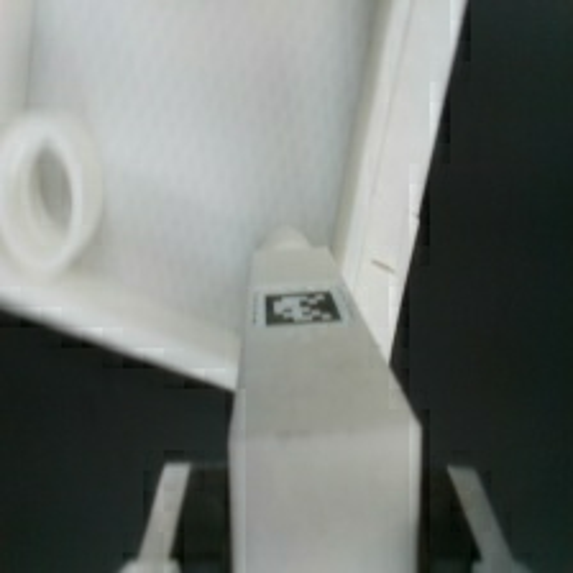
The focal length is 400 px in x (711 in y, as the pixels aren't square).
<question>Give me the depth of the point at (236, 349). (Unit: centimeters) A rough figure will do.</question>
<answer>19 centimeters.</answer>
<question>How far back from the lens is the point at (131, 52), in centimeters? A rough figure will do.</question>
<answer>18 centimeters.</answer>
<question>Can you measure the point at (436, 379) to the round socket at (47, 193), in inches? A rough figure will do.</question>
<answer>8 inches.</answer>
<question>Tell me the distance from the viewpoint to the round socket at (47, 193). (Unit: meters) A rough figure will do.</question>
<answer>0.18 meters.</answer>
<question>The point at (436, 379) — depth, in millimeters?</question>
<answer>216 millimeters.</answer>
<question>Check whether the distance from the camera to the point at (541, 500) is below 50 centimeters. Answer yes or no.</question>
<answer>Yes.</answer>
